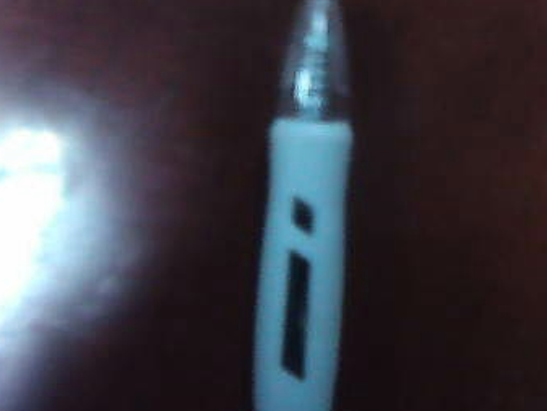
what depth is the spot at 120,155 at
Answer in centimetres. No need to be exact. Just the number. 10
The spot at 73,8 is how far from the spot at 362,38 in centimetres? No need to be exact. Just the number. 4
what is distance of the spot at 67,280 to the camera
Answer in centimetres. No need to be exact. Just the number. 10
